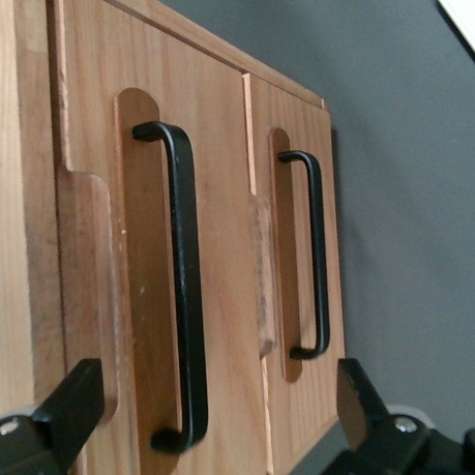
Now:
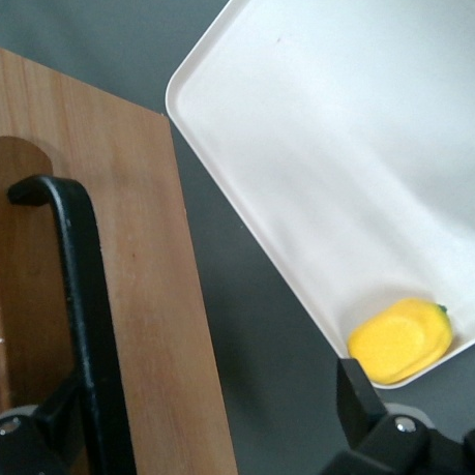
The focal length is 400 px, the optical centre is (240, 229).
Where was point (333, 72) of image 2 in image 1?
out of view
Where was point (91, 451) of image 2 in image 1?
on the gripper
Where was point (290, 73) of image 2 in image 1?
out of view
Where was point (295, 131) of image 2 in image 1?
out of view
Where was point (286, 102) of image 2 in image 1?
out of view
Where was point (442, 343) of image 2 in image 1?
out of view
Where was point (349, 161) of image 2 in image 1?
out of view
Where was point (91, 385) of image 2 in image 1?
on the gripper
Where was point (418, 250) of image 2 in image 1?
out of view
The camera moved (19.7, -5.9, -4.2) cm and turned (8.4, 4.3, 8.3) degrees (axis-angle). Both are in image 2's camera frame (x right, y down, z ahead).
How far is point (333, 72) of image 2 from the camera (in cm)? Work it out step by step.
In image 1: out of view, so can't triangulate
Depth by eye: about 35.2 cm
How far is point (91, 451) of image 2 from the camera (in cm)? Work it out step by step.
In image 1: it moves with the camera, so can't triangulate
Depth by eye: about 11.2 cm
